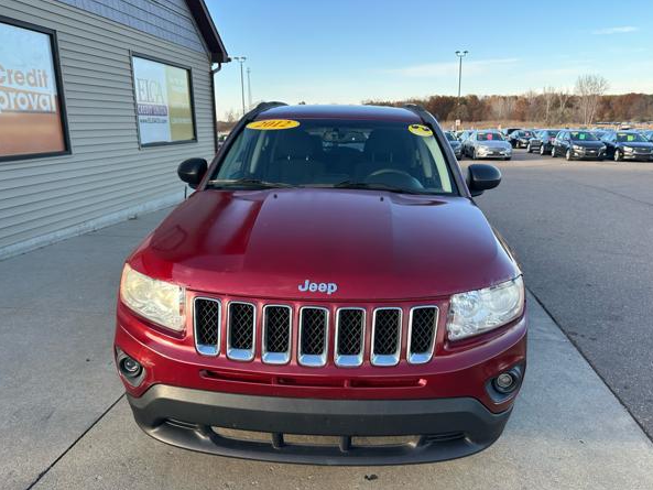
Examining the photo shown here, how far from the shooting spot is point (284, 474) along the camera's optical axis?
2.37 m

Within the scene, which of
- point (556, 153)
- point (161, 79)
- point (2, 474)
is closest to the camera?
point (2, 474)

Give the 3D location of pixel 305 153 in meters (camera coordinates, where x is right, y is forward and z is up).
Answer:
(-0.15, 3.41, 0.64)

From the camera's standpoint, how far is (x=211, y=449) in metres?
1.97

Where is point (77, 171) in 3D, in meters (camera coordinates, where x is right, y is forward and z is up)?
(-3.78, 7.47, 1.12)

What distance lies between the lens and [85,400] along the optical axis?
2981 millimetres

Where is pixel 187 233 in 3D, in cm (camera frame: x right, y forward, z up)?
(-67, 237, 5)

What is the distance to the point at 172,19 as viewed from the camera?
34.6 feet

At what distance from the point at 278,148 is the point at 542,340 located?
99.8 inches

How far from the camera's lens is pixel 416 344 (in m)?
1.93

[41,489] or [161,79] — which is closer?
[41,489]

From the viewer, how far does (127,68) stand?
8.89 meters

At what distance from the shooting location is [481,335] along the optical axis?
6.58ft

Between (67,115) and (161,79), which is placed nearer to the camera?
(67,115)

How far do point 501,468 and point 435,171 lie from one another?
6.01ft

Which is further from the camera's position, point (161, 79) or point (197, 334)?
point (161, 79)

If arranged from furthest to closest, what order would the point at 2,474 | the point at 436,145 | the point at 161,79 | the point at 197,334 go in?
the point at 161,79, the point at 436,145, the point at 2,474, the point at 197,334

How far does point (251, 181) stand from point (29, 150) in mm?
4908

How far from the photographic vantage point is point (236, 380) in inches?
75.5

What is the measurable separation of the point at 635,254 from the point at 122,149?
828 cm

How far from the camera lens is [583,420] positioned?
282 centimetres

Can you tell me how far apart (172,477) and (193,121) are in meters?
10.6

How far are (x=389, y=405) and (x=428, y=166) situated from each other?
1.91 m
